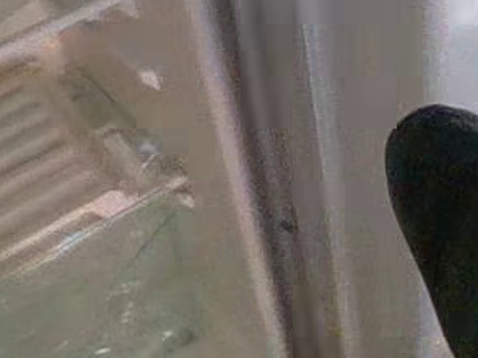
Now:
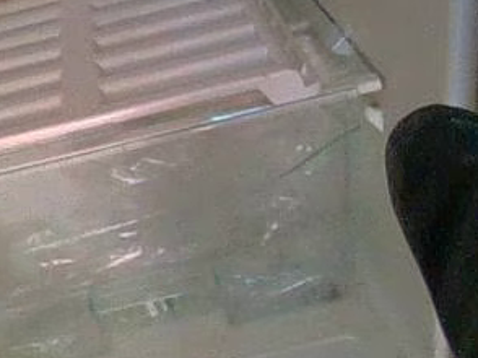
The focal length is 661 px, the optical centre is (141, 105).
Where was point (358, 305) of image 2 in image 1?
[212, 341]
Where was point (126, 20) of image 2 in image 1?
out of view
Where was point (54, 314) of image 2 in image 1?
out of view
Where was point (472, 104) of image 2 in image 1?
[252, 197]
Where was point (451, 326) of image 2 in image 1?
on the gripper
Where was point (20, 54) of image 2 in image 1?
out of view
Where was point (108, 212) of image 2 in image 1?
out of view
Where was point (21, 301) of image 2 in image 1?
out of view
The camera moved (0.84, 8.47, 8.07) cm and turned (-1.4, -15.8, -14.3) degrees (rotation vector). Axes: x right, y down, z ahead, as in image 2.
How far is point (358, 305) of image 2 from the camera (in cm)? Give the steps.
In image 1: (212, 341)
Lens distortion: small
With the camera's turn undone = (212, 341) rotated by (1.4, 15.8, 14.3) degrees = (340, 370)
Shift in y = 370 - 305 = 65 px
Pixels from centre = 370 - 105 = 265 px
Depth = (focal length × move down - pixels from centre × move ahead) / shift = (661 × 8.47 - 265 × 8.07) / 65 = (5598.67 - 2138.55) / 65 = 3460.12 / 65 = 53.2 cm
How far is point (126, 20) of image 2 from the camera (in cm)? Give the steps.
In image 1: out of view, so can't triangulate
Depth by eye ≈ 54.4 cm
